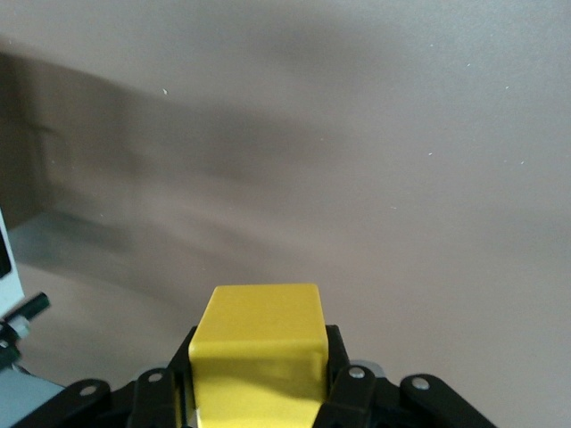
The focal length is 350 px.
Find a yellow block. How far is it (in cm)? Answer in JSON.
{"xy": [259, 356], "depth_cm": 11.8}
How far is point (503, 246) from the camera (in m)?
0.40
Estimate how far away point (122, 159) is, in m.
0.47
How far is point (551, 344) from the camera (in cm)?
45.0
